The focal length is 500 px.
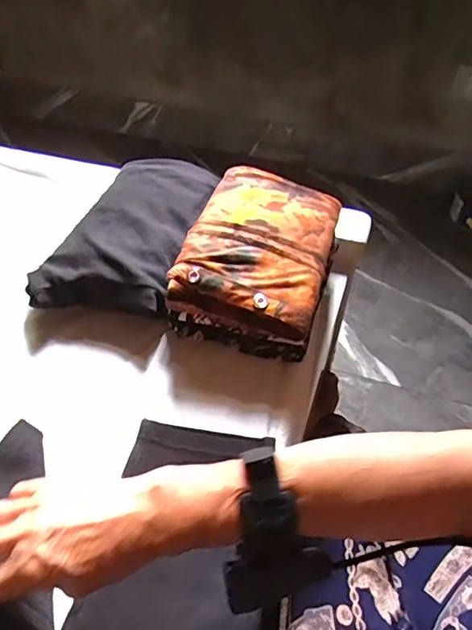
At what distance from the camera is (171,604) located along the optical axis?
393 millimetres

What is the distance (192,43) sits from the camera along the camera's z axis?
1.682 meters

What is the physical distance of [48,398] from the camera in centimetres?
52.2

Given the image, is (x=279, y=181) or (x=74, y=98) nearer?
(x=279, y=181)

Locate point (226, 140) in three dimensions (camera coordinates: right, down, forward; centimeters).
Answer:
(-3.8, -71.5, 205.2)

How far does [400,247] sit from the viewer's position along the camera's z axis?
1.739 metres

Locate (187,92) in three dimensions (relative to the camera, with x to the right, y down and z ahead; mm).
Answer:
(-180, -824, 1851)

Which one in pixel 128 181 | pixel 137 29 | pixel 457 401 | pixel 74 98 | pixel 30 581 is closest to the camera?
pixel 30 581

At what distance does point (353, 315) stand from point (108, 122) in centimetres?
130.7

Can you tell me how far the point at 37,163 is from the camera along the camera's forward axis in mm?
822

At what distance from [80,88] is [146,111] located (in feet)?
0.842

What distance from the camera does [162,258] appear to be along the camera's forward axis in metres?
0.572

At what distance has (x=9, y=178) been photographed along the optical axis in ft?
2.590

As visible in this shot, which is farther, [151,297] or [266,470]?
[151,297]

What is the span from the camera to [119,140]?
2.079m

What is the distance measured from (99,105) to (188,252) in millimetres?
1690

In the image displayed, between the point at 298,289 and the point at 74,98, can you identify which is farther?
the point at 74,98

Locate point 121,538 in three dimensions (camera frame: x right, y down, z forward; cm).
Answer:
(-7.3, 14.2, 31.8)

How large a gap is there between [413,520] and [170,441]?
9.45 inches

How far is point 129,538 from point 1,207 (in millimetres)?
586

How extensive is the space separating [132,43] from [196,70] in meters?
0.234

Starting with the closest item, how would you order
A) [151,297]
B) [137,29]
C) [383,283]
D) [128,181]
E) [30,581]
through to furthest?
[30,581] → [151,297] → [128,181] → [383,283] → [137,29]

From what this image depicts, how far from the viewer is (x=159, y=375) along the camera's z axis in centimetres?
53.3
